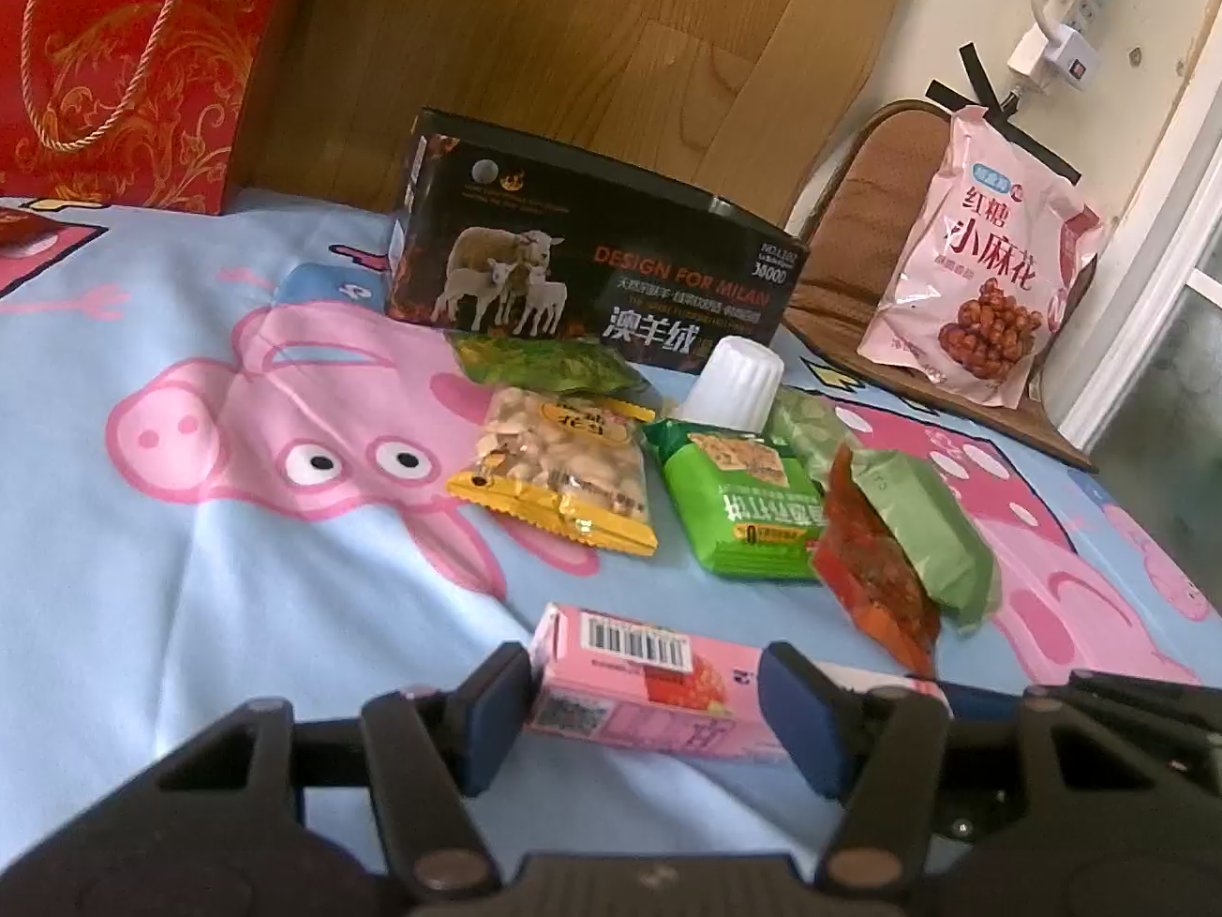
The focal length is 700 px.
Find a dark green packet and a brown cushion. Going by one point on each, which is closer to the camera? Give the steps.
Dark green packet: pixel (547, 360), depth ≈ 26.5 cm
Brown cushion: pixel (875, 229), depth ≈ 55.6 cm
Depths: 26.5 < 55.6
Closer to the camera: dark green packet
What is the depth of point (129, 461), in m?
0.155
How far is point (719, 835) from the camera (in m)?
0.147
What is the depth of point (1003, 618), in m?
0.281
